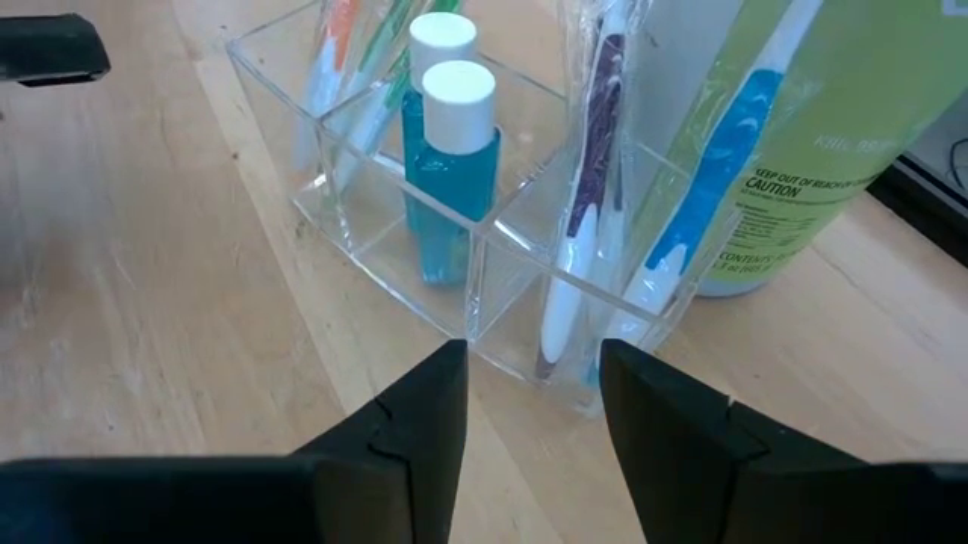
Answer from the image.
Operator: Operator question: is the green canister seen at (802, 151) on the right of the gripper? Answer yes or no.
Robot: yes
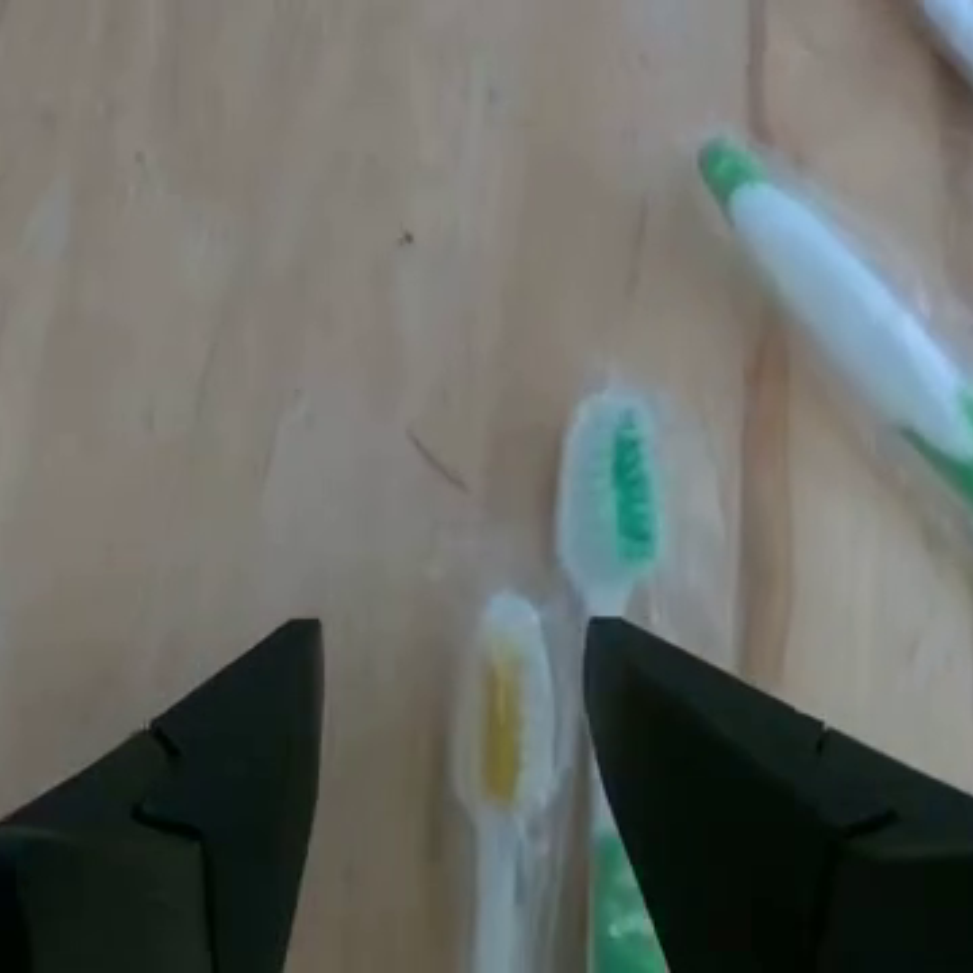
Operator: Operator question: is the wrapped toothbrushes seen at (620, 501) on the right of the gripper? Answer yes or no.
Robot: yes
